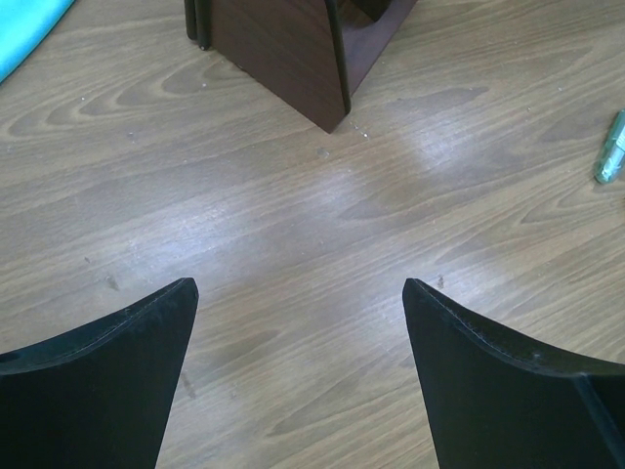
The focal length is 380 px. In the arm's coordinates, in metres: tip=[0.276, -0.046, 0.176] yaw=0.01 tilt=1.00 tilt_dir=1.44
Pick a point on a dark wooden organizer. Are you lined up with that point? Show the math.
Dark wooden organizer: pixel (311, 51)
Where the gripper would land, going straight down: (266, 285)
Offset right in the image ≈ 0.019 m
Offset up in the image ≈ 0.143 m
Image right, in the arm's axes = (cos(yaw), sin(yaw)) = (cos(0.01), sin(0.01)) = (1.000, 0.010)
Image up, in the arm's axes = (-sin(yaw), cos(yaw)) = (-0.010, 1.000)
Move = offset right * image right + offset up * image up = 0.019 * (1.000, 0.010) + 0.143 * (-0.010, 1.000) = (0.018, 0.143) m
Goal = tip + move = (0.276, -0.046) + (0.018, 0.143) = (0.294, 0.097) m
Length of the move = sqrt(0.018^2 + 0.143^2) = 0.144 m
Lined up (within 0.02 m)? 0.144 >= 0.02, so no
